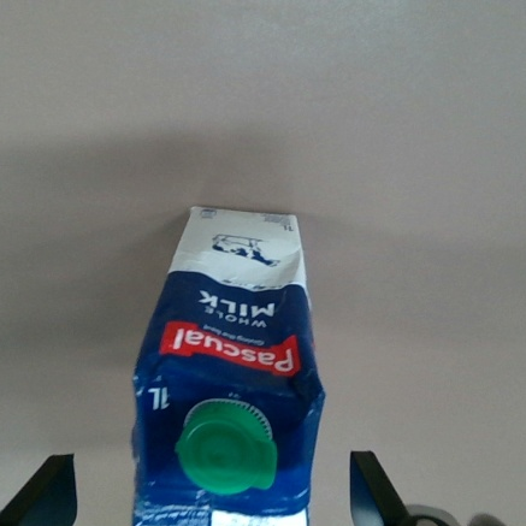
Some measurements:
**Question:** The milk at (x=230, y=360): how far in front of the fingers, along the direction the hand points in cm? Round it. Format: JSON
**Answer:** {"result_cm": 2}

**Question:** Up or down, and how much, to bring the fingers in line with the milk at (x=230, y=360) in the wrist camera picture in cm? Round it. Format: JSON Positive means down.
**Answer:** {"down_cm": -3}

